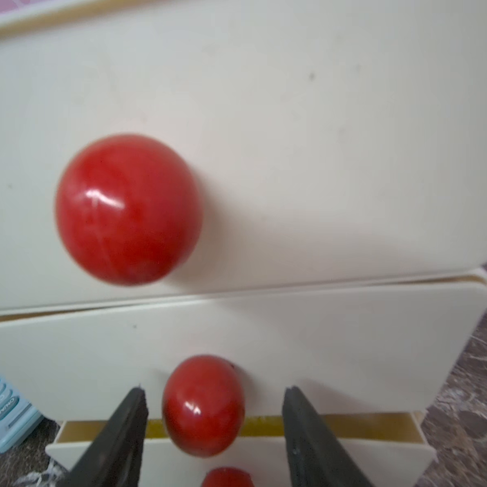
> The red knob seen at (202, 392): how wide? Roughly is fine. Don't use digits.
Three centimetres.
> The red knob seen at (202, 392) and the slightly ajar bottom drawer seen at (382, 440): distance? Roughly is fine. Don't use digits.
Nine centimetres.
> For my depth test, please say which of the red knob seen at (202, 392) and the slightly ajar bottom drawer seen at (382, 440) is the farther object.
The slightly ajar bottom drawer.
